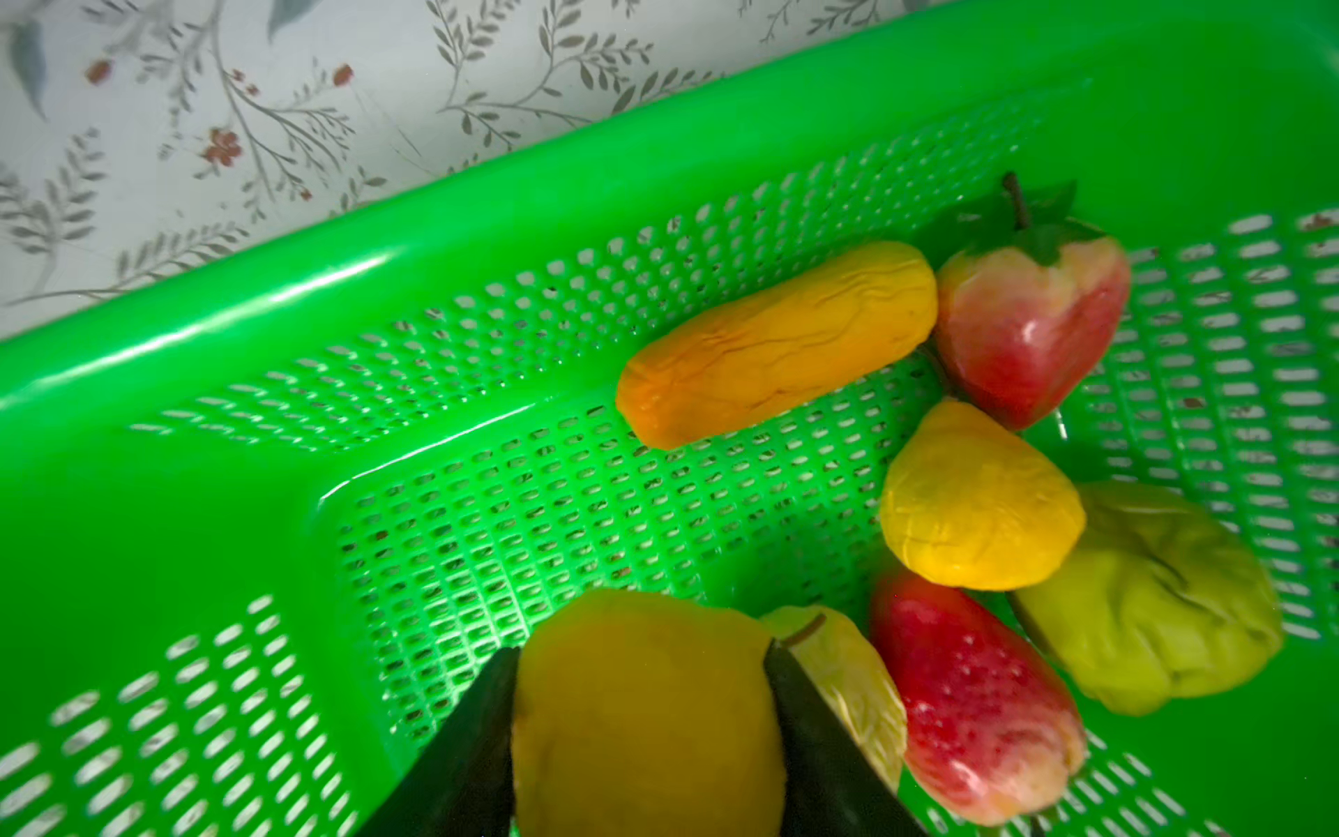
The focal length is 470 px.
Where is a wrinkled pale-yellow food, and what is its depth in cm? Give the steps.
Pixel: (983, 518)
Edge pixels: (930, 580), (1025, 442)
Apparent span = √((1025 - 930)² + (580 - 442)²) = 168 px
Actual span ≈ 5.3 cm
Depth = focal length · actual span / apparent span = 470 · 5.3 / 168 = 14.8 cm
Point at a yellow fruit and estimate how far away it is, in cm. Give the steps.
Pixel: (644, 716)
Edge pixels: (513, 713), (775, 713)
Apparent span = 775 - 513 = 262 px
Actual span ≈ 4.3 cm
Depth = focal length · actual span / apparent span = 470 · 4.3 / 262 = 7.7 cm
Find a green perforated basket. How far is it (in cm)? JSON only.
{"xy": [328, 466], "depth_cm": 16.9}
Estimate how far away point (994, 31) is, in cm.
9.8
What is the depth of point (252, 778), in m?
0.142
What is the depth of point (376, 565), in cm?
18.1
